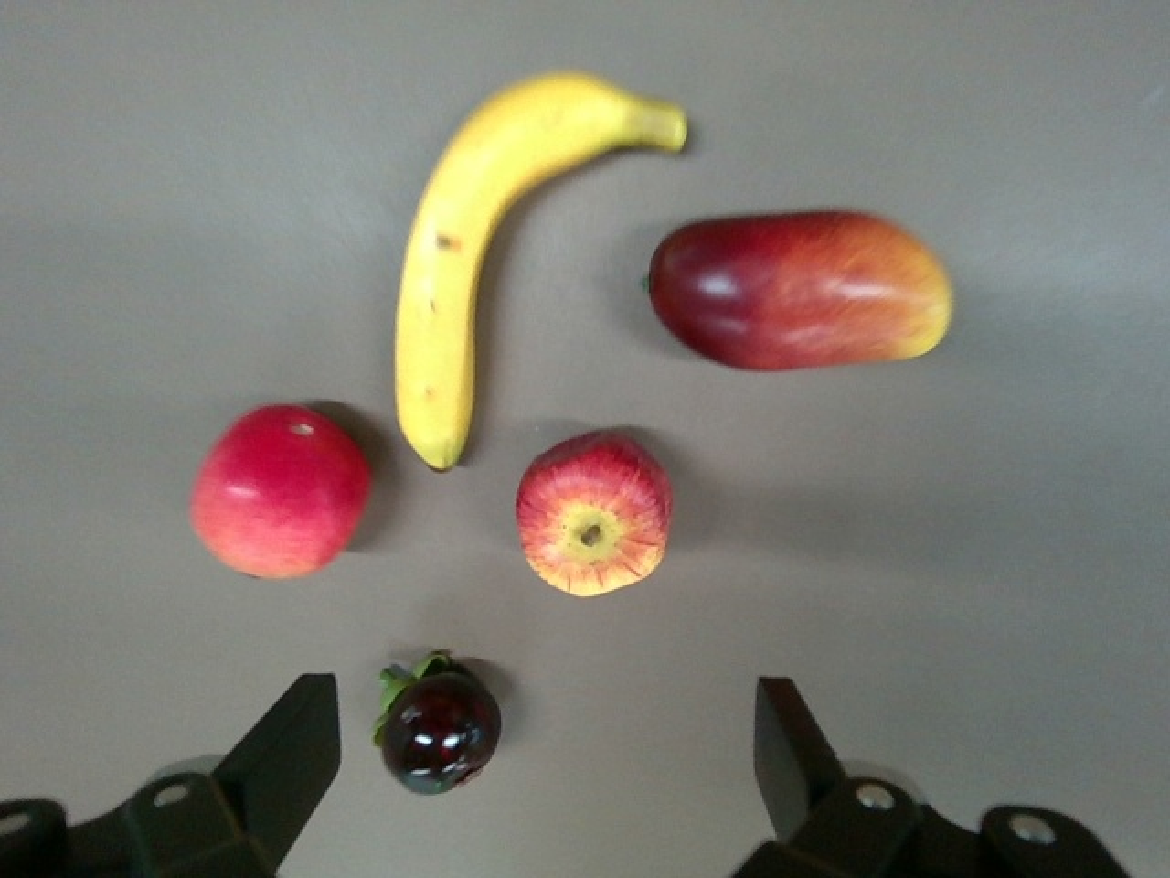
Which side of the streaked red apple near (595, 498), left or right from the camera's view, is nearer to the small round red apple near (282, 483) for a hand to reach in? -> left
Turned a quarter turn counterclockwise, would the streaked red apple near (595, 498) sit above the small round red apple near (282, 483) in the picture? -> yes
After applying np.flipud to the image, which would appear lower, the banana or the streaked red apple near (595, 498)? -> the banana
